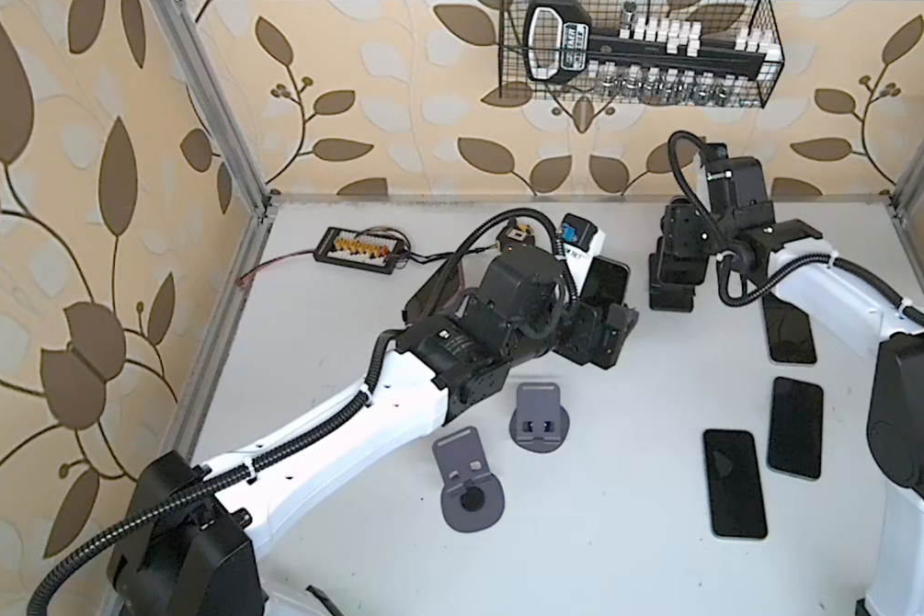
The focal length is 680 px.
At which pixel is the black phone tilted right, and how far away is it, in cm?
(794, 424), 93.1 cm
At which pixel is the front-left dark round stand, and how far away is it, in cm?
(472, 497), 87.6 cm
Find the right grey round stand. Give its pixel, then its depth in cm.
(539, 423), 90.2 cm
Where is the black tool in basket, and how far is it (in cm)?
(562, 42), 85.9 cm
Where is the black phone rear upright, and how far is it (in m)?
(665, 246), 0.921 m
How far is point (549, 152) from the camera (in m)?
1.188
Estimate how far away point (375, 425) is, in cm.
50.0
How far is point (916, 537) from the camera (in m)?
0.578
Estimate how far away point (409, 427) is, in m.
0.525
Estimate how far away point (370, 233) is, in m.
1.151
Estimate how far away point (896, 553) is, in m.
0.613
